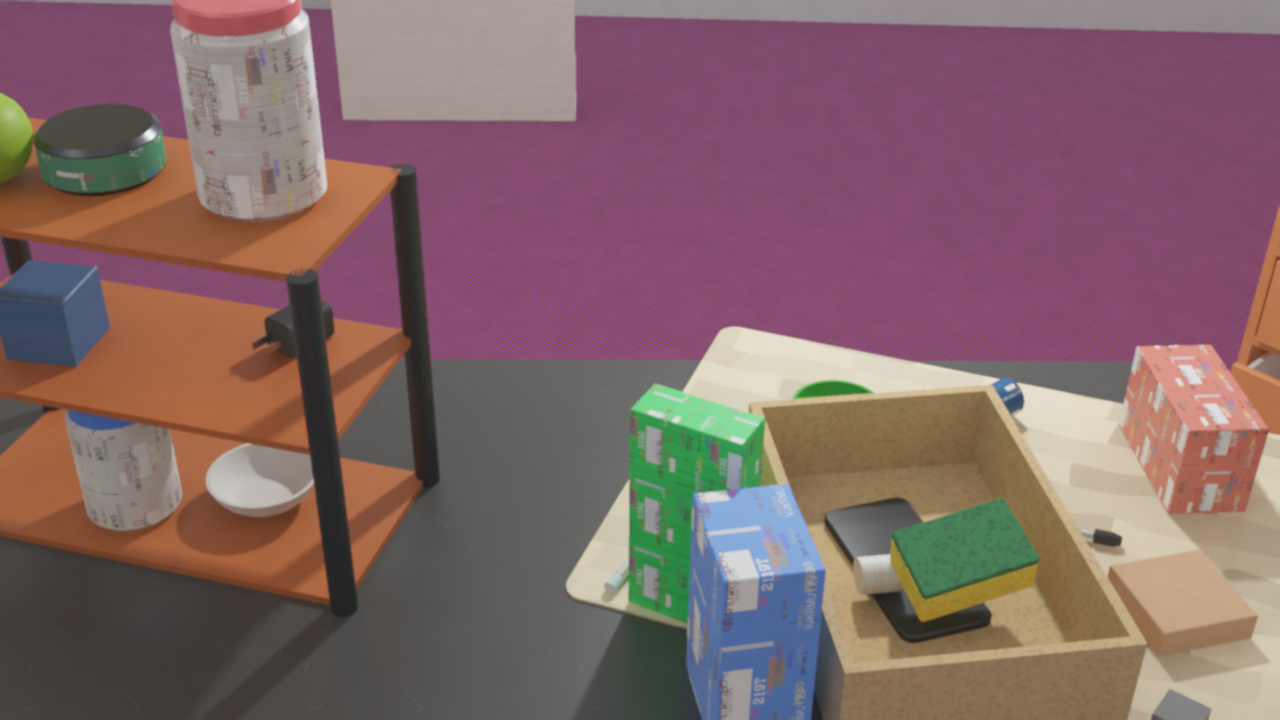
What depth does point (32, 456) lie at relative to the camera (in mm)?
1244

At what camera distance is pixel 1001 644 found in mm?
1074

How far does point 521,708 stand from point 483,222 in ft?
7.929

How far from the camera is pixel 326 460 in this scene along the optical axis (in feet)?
3.346

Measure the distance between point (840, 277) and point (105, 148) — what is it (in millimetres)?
2291

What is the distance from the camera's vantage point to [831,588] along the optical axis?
3.680ft

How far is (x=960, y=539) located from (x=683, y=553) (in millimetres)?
194

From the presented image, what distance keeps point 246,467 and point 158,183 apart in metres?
0.263

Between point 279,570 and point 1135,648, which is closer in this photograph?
point 1135,648

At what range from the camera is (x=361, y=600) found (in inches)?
43.79

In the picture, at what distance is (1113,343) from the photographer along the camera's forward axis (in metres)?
2.973

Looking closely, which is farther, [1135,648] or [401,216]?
[401,216]

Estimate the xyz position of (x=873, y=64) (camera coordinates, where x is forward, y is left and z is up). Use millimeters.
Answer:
(4159, -642, 812)

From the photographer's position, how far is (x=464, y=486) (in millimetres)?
1227

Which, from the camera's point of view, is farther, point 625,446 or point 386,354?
point 625,446

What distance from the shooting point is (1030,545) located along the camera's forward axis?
1052 millimetres

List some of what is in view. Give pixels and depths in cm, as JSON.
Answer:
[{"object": "sponge", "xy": [963, 559], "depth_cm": 104.9}]

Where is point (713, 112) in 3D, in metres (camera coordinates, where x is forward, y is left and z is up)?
(3.878, -0.188, 0.634)
